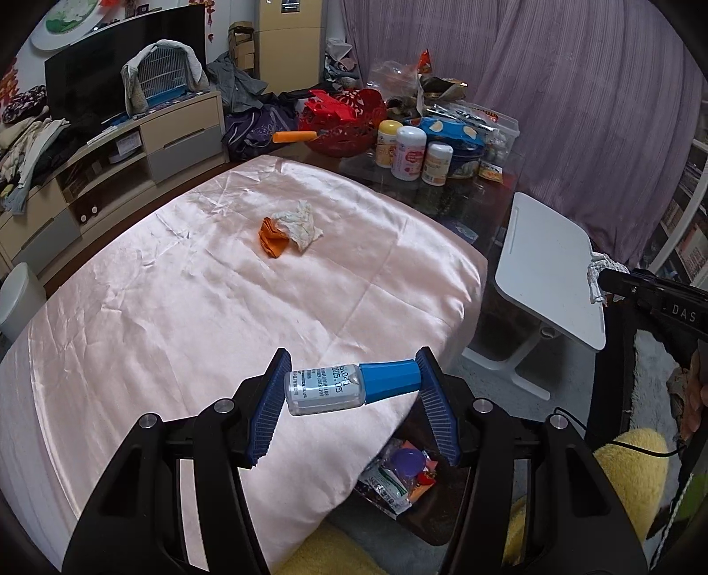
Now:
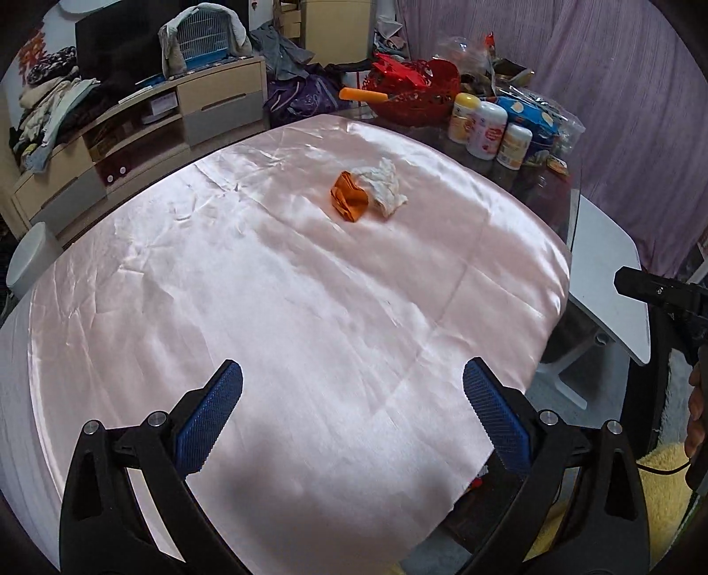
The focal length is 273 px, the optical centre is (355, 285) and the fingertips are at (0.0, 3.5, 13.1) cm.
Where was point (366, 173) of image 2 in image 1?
[282, 217]
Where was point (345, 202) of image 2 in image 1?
[268, 243]
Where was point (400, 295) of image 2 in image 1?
[308, 315]
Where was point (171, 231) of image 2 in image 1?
[140, 276]
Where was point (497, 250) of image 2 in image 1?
[402, 267]
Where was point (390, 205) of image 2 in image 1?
[305, 241]
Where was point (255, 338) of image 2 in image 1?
[203, 355]
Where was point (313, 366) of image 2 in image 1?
[242, 373]
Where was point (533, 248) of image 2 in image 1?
[439, 261]
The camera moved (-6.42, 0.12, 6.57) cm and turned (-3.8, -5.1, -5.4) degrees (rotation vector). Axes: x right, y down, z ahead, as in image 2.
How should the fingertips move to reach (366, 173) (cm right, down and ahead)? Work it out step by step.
Same point in image 1: (282, 217)
Lens distortion: too large to triangulate
Depth: about 26.2 cm
Right of the camera: about 1.2 cm
Down from the camera: about -11.4 cm
From the fingertips = (right, down, depth) - fingertips = (1.2, -11.4, 26.2) - (0.0, 3.5, 13.1) = (1.2, -14.9, 13.1) cm
Would the fingertips close on that exact spot? no
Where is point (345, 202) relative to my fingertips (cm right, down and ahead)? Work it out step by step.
Same point in image 1: (268, 243)
Lens distortion: too large to triangulate
Depth: about 27.5 cm
Right of the camera: about -0.9 cm
Down from the camera: about -8.5 cm
From the fingertips = (right, down, depth) - fingertips = (-0.9, -8.5, 27.5) - (0.0, 3.5, 13.1) = (-0.9, -12.0, 14.4) cm
Would the fingertips close on that exact spot? no
